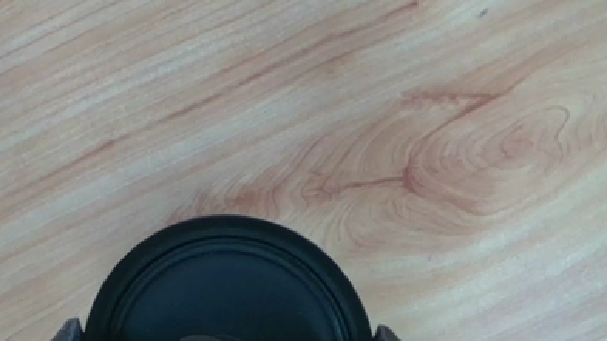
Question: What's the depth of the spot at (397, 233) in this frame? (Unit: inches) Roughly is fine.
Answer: Looks like 10 inches.

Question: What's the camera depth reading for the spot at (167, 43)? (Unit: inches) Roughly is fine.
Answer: About 10 inches.

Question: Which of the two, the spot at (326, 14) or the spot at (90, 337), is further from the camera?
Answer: That's the spot at (326, 14).

